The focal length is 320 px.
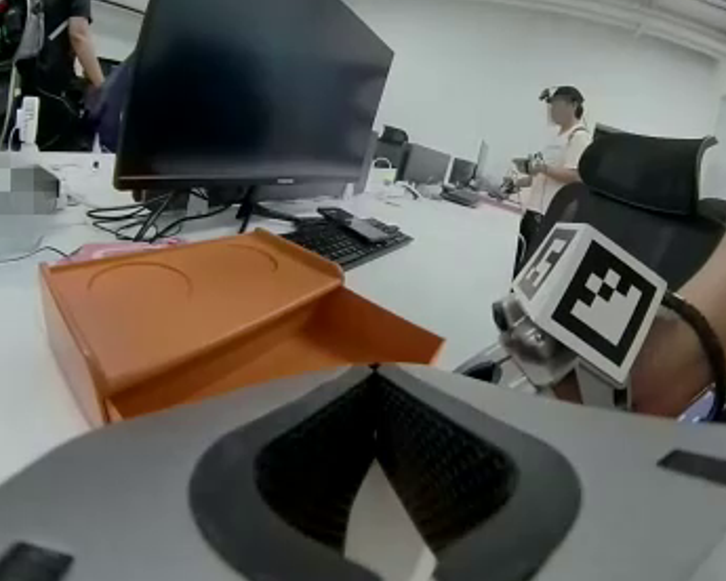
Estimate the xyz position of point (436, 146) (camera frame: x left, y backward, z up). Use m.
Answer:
(-0.817, -3.185, 1.556)

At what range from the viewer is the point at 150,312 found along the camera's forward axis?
0.708ft

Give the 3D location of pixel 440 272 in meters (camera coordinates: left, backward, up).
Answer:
(-0.162, -0.658, 0.034)

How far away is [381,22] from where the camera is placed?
9.502 ft

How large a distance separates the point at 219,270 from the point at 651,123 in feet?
13.127

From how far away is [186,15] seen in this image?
0.246m

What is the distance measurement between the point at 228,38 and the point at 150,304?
0.339 m

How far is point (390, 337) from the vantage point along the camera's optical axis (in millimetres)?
335

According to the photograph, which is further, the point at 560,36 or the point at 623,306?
the point at 560,36

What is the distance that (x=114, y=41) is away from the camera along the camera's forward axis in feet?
6.838

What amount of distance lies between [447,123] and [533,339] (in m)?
3.496

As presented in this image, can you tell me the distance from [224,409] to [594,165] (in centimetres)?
84.0

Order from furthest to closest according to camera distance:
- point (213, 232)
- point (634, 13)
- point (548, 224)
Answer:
point (634, 13) → point (548, 224) → point (213, 232)

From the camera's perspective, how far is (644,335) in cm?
14.5

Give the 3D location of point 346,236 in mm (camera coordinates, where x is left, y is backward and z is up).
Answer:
(34, -634, 106)

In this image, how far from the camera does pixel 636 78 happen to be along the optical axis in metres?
2.150

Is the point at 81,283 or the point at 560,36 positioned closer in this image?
the point at 81,283

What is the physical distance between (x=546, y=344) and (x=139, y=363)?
0.235m

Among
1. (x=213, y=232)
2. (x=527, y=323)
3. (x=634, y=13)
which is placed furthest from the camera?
(x=634, y=13)

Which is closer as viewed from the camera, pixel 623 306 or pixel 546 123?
pixel 623 306

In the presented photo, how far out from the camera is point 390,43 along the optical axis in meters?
2.956

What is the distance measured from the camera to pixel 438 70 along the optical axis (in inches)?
113.28

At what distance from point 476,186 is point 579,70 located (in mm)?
1695
